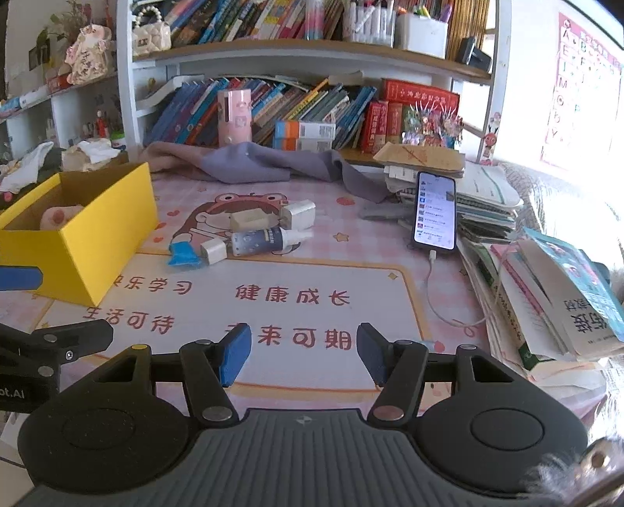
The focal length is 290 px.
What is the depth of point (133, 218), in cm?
38.6
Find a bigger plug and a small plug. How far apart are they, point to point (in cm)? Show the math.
Bigger plug: at (298, 213), depth ~ 43.8 cm
Small plug: at (213, 250), depth ~ 37.8 cm
Gap in the image plane ~ 12.7 cm
Depth gap = 43.8 - 37.8 = 6.0 cm
Total distance = sqrt(gap in the image plane**2 + depth gap**2) = sqrt(12.7**2 + 6.0**2) = 14.0 cm
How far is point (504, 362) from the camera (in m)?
0.245
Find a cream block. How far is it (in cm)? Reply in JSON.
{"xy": [250, 218], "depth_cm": 43.6}
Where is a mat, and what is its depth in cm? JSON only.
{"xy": [351, 273], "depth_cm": 38.6}
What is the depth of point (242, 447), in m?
0.046
